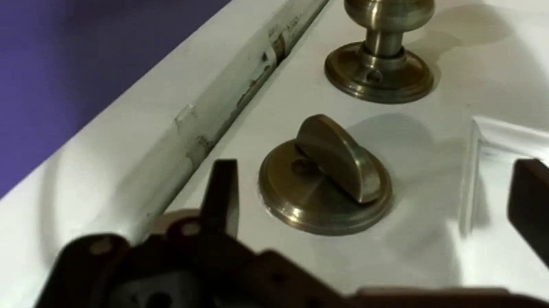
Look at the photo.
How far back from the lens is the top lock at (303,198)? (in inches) Looks like 8.7 in.
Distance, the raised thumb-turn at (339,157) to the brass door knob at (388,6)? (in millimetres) About 106 mm, straight-line.
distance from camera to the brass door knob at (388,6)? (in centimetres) The depth is 28.1 cm.
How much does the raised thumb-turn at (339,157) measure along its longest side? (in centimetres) I'd put the raised thumb-turn at (339,157) at 4.9 cm.
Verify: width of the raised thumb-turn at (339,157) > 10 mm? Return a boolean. True
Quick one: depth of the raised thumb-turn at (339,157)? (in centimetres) Around 22.0 cm.
